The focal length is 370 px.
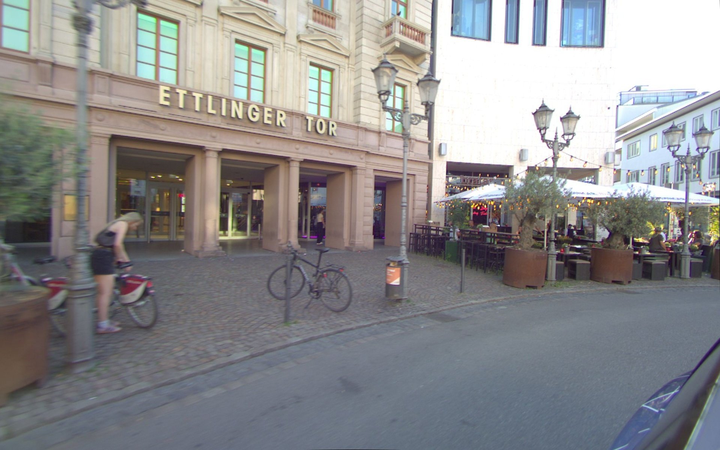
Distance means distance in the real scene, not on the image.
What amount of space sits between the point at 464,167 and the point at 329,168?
966 centimetres

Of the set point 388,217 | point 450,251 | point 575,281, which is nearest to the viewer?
point 575,281

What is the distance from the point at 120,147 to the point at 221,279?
5843mm

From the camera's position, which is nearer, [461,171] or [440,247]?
[440,247]

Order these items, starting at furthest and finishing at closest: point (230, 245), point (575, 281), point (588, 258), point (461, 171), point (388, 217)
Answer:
point (461, 171) > point (388, 217) > point (230, 245) > point (588, 258) > point (575, 281)

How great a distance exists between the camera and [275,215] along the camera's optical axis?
13.8 metres

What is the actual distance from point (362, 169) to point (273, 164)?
3.50 meters

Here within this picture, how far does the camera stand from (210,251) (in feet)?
37.5

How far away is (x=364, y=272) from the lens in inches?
394

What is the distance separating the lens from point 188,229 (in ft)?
40.9

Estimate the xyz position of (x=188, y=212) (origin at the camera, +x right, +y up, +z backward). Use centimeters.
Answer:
(-558, 26, -1245)

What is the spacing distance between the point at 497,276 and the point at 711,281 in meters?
5.97

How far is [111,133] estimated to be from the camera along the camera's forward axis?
32.7ft

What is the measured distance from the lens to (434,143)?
59.6 feet

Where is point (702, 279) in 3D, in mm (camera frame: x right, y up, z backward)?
(9945, -1619, -10644)

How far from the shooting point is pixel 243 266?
9.98m

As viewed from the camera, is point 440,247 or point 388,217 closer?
point 440,247

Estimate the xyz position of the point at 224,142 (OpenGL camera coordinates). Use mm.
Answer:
(-4123, 2375, -11700)

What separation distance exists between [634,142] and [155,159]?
156ft

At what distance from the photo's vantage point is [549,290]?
28.1ft

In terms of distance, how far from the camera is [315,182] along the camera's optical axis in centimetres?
2055

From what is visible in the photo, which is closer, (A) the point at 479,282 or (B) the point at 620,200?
(A) the point at 479,282

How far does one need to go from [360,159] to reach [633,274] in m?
9.49
